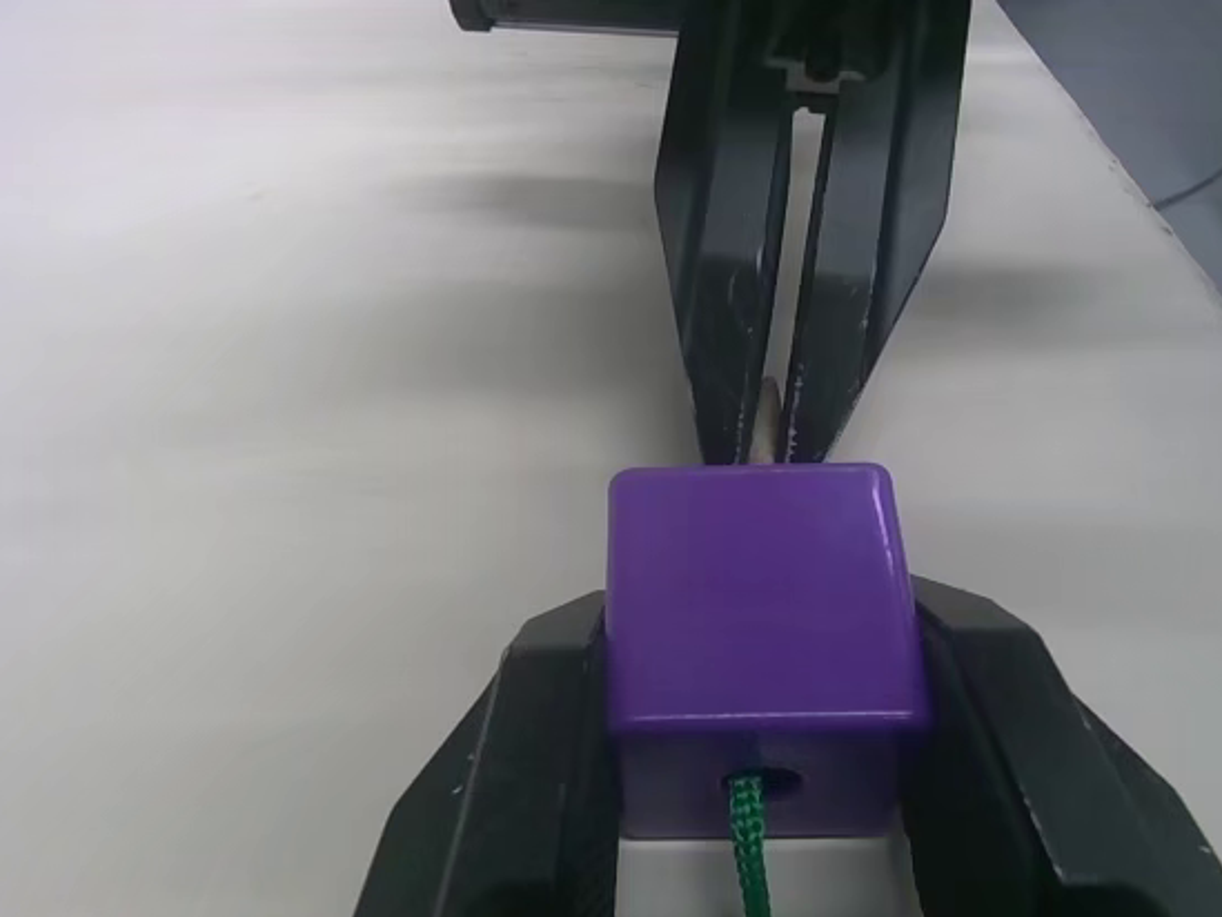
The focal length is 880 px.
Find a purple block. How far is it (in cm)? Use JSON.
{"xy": [762, 628], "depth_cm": 7.9}
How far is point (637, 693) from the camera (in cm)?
7.6
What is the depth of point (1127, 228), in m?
0.160
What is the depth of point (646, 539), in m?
0.085
